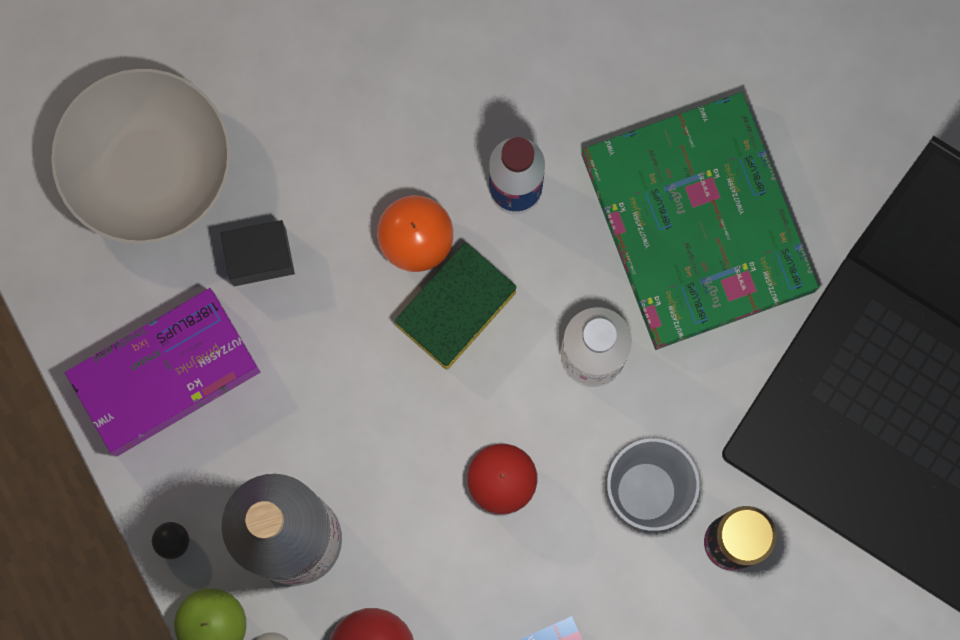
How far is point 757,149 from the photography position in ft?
7.080

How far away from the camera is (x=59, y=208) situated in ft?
7.158

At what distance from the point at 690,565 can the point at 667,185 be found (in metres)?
0.365

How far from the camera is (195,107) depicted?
216.8 centimetres

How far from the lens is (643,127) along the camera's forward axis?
2.162 m

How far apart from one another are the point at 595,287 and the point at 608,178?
107 millimetres

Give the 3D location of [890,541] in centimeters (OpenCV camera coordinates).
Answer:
(38.9, 21.0, 211.9)

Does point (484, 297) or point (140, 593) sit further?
point (140, 593)

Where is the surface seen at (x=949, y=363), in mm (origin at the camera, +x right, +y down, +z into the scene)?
(450, 42, 2143)

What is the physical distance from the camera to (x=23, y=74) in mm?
2202

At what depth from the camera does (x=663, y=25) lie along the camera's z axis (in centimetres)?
220.7

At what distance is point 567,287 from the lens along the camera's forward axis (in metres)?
2.169

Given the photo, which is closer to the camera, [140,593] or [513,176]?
[513,176]

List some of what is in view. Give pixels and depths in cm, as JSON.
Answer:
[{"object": "box", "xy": [162, 372], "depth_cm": 211.6}]

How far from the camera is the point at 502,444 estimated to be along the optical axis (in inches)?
82.92

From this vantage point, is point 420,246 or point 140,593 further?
point 140,593

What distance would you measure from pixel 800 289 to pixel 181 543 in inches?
25.01

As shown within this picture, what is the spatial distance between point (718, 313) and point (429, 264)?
0.918ft
